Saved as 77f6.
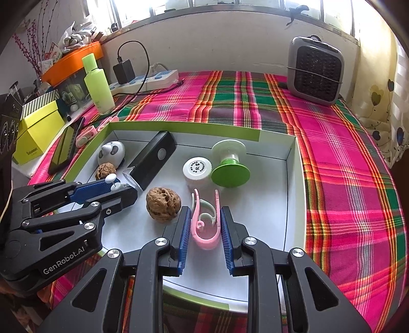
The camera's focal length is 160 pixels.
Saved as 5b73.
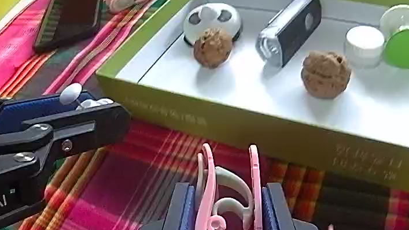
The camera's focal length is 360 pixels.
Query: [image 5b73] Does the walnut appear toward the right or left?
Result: Right
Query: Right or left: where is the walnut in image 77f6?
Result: Left
